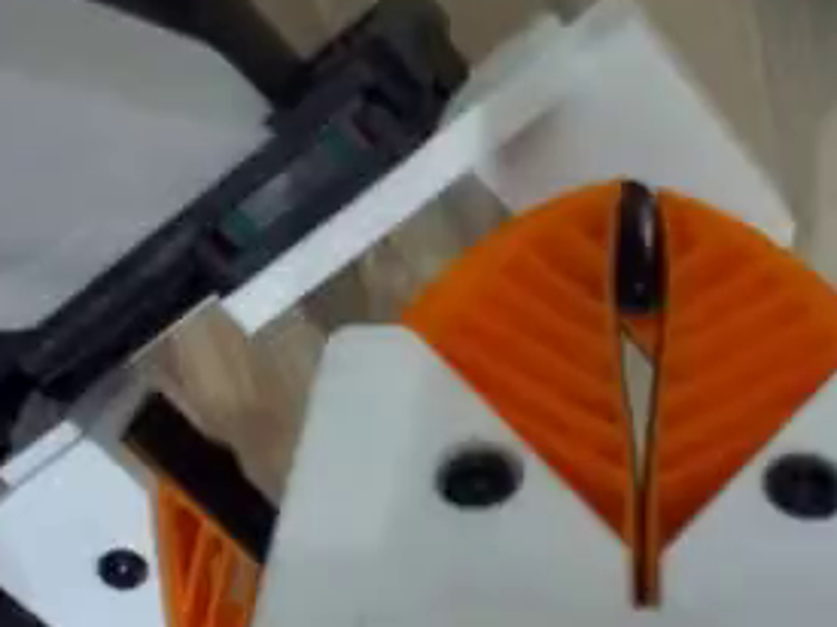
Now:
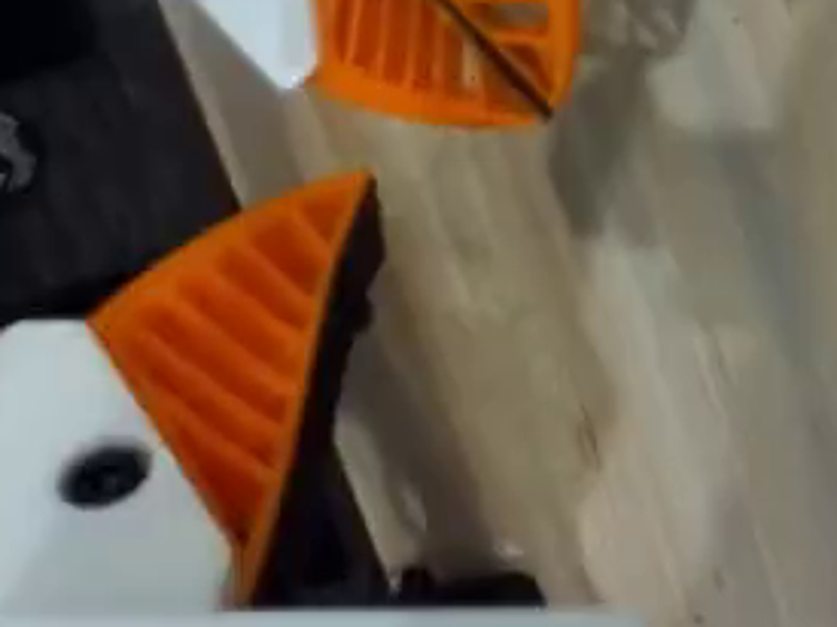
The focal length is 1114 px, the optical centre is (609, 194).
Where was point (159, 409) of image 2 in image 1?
on the gripper
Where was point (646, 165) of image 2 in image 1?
hidden
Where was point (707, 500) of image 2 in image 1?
out of view
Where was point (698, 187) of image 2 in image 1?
hidden
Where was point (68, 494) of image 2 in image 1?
on the gripper
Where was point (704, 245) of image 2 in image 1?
hidden
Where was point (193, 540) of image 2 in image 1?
on the gripper
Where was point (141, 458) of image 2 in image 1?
on the gripper
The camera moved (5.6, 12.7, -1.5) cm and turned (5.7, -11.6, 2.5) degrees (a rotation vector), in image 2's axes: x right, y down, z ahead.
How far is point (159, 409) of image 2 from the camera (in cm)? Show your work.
Same point in image 1: it moves with the camera, so can't triangulate
Estimated depth ~ 12.6 cm
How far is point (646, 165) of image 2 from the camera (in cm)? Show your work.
Same point in image 1: hidden, so can't triangulate
Estimated depth ~ 41.3 cm
